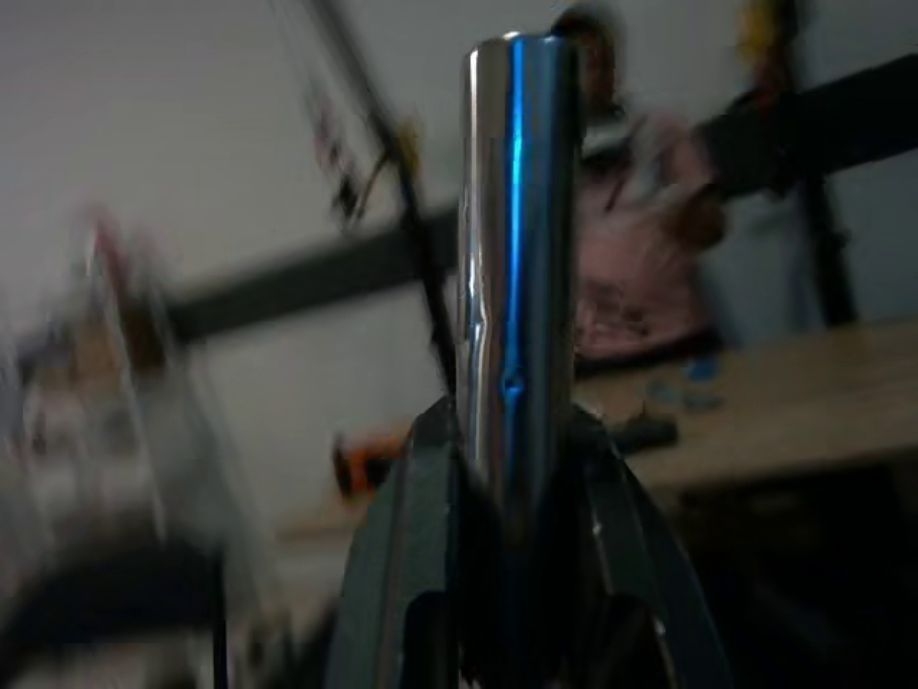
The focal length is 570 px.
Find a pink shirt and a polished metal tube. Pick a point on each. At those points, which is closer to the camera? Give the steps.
Pink shirt: pixel (633, 250), depth ≈ 110.5 cm
Polished metal tube: pixel (514, 355), depth ≈ 7.7 cm
Comparison: 7.7 < 110.5
Answer: polished metal tube
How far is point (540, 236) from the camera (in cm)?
7.7
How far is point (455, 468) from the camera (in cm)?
7.7
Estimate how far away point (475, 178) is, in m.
0.079
